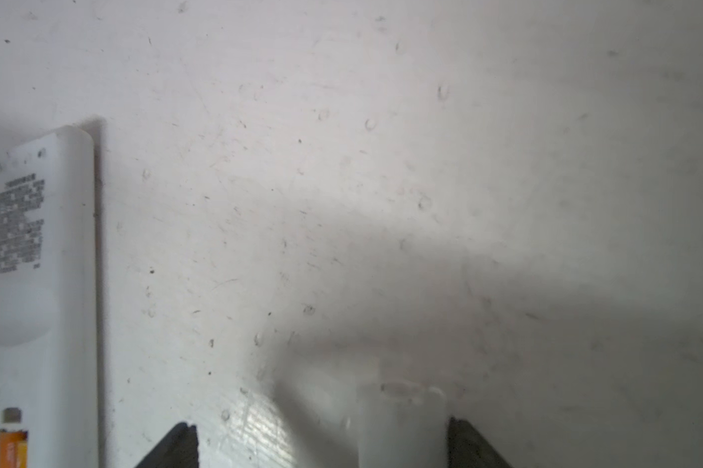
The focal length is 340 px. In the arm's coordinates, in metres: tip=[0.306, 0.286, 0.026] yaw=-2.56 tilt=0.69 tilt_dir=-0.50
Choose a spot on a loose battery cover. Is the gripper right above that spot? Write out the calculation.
Loose battery cover: pixel (404, 444)
Going straight down, the gripper lands at: (335, 418)
Gap right in the image ≈ 0.022 m
Gap up in the image ≈ -0.003 m
Image right, in the arm's axes = (cos(yaw), sin(yaw)) = (cos(-2.56), sin(-2.56)) = (-0.836, -0.549)
Image up, in the arm's axes = (-sin(yaw), cos(yaw)) = (0.549, -0.836)
Move = gap right × image right + gap up × image up = 0.022 × (-0.836, -0.549) + (-0.003) × (0.549, -0.836) = (-0.020, -0.010) m
Target = tip + move = (0.306, 0.286) + (-0.020, -0.010) = (0.286, 0.276) m
Length of the move = √((-0.020)² + (-0.010)²) = 0.022 m
Lined up (within 0.02 m)? 0.022 ≥ 0.02, so no
